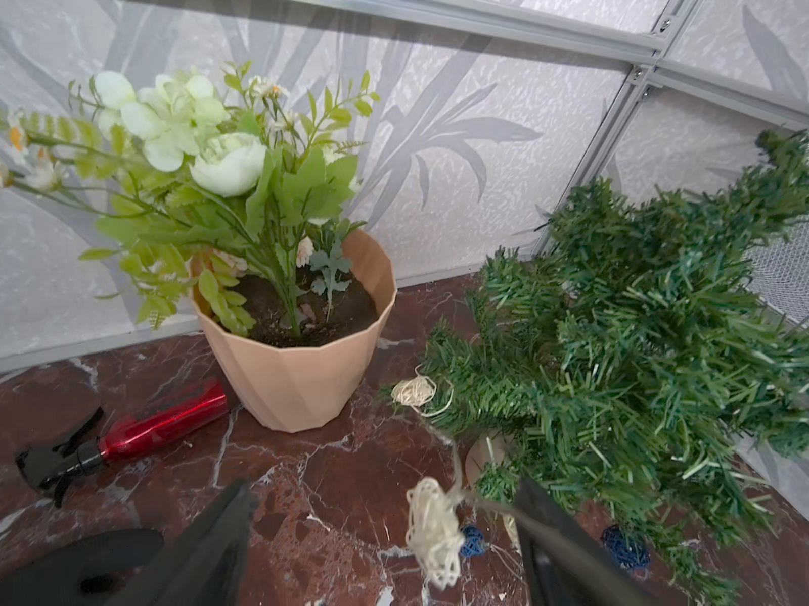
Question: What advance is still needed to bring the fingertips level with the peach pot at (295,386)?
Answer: 0.181 metres

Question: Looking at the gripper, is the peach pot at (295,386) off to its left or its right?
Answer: Left

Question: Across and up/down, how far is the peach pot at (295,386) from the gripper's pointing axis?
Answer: 0.079 metres left / 0.116 metres down

